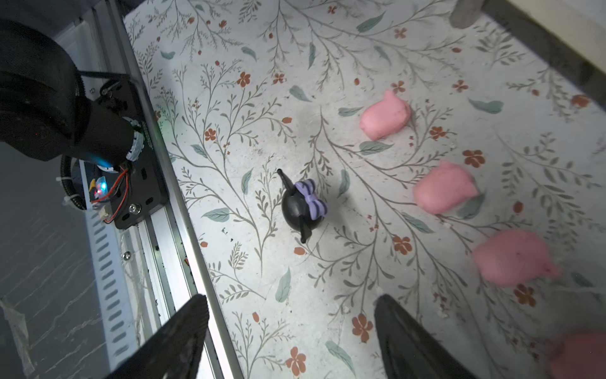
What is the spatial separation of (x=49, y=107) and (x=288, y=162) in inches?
8.01

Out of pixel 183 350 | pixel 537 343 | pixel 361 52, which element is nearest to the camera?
pixel 183 350

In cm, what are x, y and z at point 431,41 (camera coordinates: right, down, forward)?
(14.5, -13.9, 22.1)

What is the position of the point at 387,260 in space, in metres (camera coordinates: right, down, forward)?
(0.083, 0.062, 0.186)

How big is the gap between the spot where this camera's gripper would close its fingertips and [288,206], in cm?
7.7

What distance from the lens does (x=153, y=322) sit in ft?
0.725

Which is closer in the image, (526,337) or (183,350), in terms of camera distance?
(183,350)

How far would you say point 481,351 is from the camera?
0.519ft

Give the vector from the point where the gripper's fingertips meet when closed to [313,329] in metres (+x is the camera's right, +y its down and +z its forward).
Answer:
(0.020, 0.069, 0.093)

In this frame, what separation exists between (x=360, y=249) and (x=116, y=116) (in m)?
0.303

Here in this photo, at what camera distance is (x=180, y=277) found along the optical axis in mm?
228

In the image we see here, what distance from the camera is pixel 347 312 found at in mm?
184

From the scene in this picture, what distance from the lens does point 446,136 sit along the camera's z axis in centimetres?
19.7

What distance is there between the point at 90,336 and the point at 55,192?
0.636ft

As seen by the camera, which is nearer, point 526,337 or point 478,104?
point 526,337

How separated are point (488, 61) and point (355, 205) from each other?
18.1cm

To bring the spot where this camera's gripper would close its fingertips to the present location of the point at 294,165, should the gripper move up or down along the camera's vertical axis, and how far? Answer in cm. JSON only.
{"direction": "up", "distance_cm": 6.9}

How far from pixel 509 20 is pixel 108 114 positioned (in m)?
0.427

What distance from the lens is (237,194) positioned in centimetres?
23.4

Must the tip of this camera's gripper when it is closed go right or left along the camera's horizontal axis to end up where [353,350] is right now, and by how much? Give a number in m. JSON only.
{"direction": "right", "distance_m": 0.052}

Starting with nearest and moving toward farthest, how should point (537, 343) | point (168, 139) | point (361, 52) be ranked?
point (537, 343)
point (361, 52)
point (168, 139)

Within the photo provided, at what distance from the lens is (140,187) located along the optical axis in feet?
0.838

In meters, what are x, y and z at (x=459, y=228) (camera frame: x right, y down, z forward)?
(0.141, 0.035, 0.179)

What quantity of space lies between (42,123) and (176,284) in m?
0.175

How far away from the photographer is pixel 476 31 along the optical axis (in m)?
0.212

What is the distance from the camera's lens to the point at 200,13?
12.36 inches

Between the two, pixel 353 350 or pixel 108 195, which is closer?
pixel 353 350
